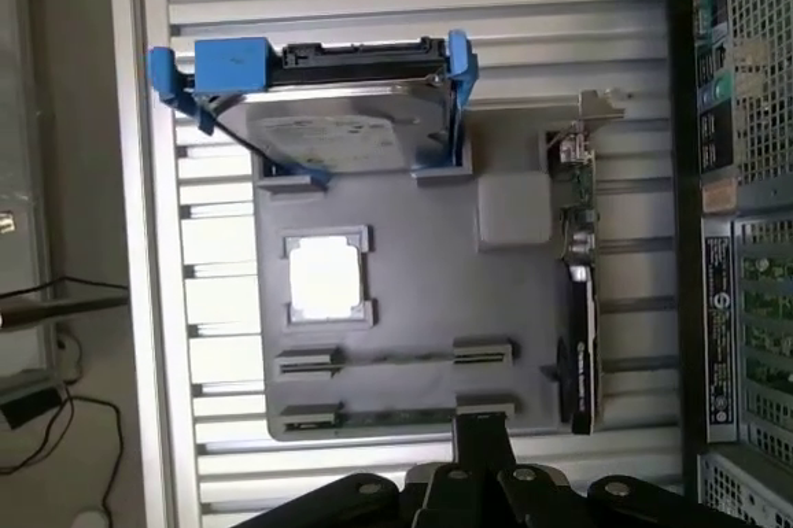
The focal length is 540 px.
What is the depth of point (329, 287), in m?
0.33
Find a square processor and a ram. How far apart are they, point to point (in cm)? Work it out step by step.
Square processor: pixel (327, 277), depth ~ 33.4 cm
Ram: pixel (399, 413), depth ~ 34.7 cm
Offset across the image ~ 9.8 cm
Depth offset = 34.7 - 33.4 = 1.3 cm
Distance = sqrt(offset across the image**2 + depth offset**2) = sqrt(9.8**2 + 1.3**2) = 9.9 cm
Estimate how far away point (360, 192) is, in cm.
34.6
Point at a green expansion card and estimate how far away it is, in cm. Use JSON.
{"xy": [576, 318], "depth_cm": 27.7}
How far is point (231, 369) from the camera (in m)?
0.36
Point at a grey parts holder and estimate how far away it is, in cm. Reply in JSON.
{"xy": [413, 277], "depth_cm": 34.7}
